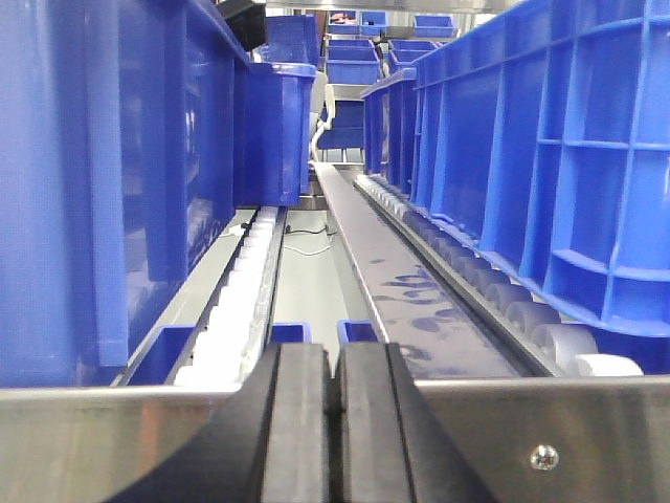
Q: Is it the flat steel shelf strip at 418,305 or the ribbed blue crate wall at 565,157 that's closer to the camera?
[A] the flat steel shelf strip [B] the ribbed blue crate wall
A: B
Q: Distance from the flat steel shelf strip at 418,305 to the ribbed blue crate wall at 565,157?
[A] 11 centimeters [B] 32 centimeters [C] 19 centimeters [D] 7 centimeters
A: A
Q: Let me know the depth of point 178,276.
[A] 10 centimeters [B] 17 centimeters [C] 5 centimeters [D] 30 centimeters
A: D
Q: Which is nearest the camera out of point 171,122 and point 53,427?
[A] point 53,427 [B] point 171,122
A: A
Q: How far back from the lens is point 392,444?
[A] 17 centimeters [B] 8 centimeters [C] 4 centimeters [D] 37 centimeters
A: B
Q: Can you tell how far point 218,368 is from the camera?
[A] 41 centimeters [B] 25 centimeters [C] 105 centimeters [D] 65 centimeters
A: B
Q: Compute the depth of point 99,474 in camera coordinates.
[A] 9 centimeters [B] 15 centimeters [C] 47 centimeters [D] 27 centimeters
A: B
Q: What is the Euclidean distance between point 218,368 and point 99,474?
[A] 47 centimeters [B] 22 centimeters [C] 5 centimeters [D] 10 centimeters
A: D
